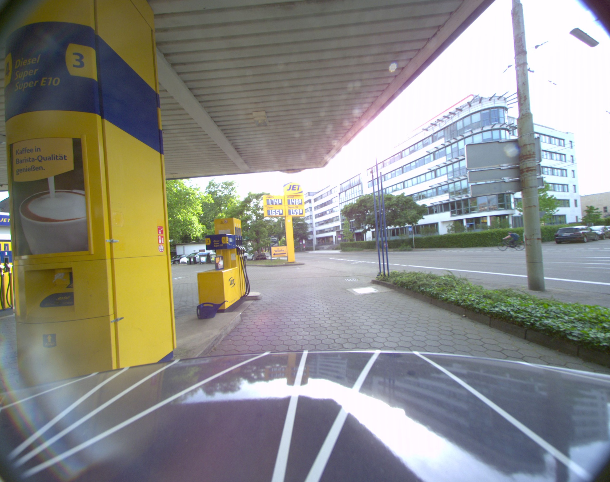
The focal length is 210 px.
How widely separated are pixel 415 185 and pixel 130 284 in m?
46.7

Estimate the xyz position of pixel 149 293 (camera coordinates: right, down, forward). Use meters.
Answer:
(-1.80, 0.58, 2.46)

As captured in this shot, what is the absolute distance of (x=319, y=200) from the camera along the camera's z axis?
261 ft

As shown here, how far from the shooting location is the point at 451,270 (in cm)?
1158

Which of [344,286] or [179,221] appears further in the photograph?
[179,221]

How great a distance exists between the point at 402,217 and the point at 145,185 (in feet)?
103

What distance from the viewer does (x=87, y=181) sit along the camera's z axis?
1852 millimetres

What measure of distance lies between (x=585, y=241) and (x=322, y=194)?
62.3 m

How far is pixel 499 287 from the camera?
7.36 m

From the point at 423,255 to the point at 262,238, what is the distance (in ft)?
56.4

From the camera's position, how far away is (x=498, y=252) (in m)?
19.0

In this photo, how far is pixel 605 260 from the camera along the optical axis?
11.1 m

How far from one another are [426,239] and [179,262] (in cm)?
3513

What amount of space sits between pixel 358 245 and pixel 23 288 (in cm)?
4634

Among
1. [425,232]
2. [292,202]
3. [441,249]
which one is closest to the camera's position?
[292,202]

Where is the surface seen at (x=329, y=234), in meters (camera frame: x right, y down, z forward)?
(8.14, -3.21, 73.52)

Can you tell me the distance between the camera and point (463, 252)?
20866 millimetres

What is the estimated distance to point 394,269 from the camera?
1394cm

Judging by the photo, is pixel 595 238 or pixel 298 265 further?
pixel 595 238

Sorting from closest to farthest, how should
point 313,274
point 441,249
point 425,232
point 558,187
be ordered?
1. point 313,274
2. point 441,249
3. point 425,232
4. point 558,187

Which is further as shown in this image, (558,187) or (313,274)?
(558,187)

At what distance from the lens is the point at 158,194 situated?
268cm

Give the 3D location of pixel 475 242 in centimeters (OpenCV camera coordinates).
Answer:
(1990, -17, 2515)
